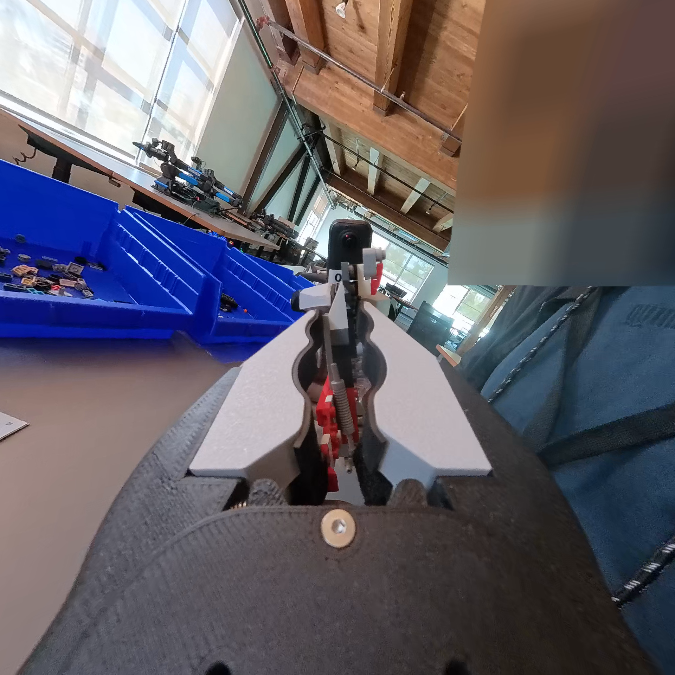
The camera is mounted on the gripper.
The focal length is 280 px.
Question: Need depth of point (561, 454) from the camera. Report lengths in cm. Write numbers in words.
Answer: Nineteen centimetres.

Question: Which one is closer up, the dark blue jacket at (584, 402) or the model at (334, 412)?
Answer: The model.

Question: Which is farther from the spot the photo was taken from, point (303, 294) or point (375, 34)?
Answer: Point (375, 34).

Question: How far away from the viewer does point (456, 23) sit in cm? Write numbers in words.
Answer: Two hundred seventy-four centimetres.

